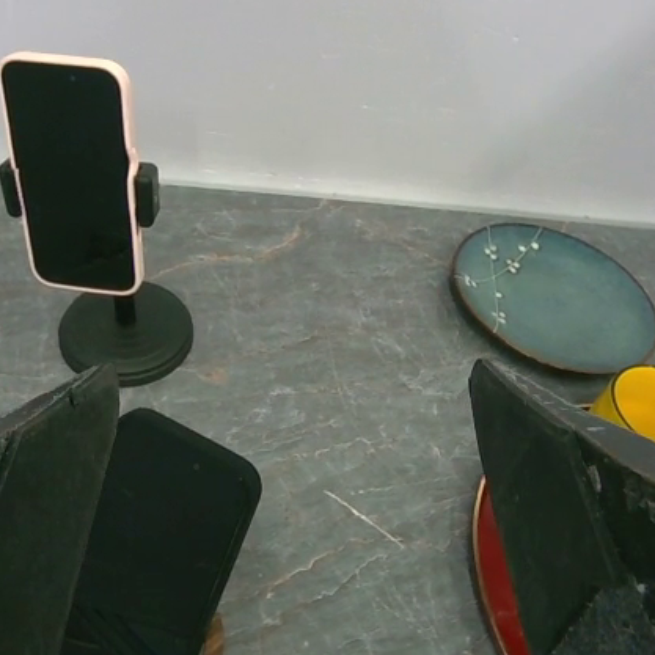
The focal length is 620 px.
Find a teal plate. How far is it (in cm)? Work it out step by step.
Position in the image: (545, 291)
Opposite edges: (457, 250), (653, 348)
Apparent size = sqrt((653 - 457)^2 + (348 - 250)^2) = 219 px
Real size: about 20.8 cm
Distance = focal length * real size / apparent size = 620 * 20.8 / 219 = 58.9 cm
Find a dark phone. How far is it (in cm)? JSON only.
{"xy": [63, 109], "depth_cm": 34.8}
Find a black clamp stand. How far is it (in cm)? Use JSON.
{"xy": [140, 333], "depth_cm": 51.7}
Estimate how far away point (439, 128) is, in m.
0.70
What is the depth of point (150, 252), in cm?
61.3
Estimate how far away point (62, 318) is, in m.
0.54
